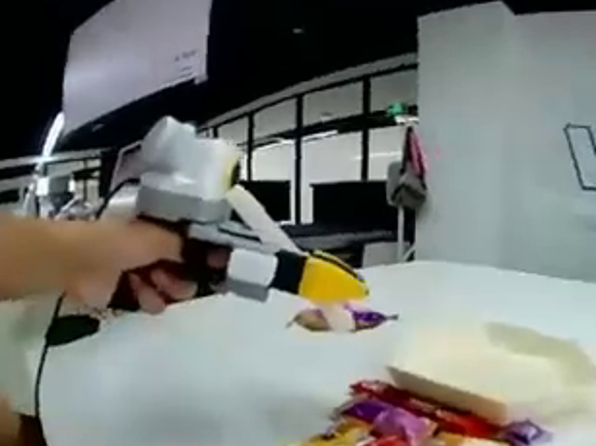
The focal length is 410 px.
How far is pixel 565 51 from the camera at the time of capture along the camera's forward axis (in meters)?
2.183

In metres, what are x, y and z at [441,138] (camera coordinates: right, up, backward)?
(0.947, 0.620, -2.657)

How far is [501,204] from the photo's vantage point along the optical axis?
7.863ft

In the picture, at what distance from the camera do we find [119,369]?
0.428 m

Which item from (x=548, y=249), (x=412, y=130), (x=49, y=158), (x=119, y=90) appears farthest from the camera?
(x=49, y=158)

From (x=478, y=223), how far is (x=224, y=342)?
7.720 ft

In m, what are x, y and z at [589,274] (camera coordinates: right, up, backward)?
(1.800, -0.221, -2.067)

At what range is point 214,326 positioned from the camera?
591mm

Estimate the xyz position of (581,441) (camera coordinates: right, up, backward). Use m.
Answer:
(0.214, -0.156, -0.219)

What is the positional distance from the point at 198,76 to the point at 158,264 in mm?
526

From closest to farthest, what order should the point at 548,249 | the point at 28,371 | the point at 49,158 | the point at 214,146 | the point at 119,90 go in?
the point at 214,146 < the point at 28,371 < the point at 119,90 < the point at 548,249 < the point at 49,158

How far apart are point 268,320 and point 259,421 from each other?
312mm

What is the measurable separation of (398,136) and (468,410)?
356.4cm

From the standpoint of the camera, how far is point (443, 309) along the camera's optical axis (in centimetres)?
64.8

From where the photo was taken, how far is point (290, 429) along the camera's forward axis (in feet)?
0.928

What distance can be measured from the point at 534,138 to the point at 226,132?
3976mm

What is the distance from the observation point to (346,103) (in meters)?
4.025

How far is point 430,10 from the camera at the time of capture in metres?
2.871

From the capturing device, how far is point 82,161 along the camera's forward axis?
196.40 inches

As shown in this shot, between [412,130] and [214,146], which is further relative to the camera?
[412,130]

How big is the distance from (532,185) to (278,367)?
2.502 m

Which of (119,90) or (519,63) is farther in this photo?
(519,63)

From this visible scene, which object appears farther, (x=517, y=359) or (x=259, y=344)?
(x=259, y=344)
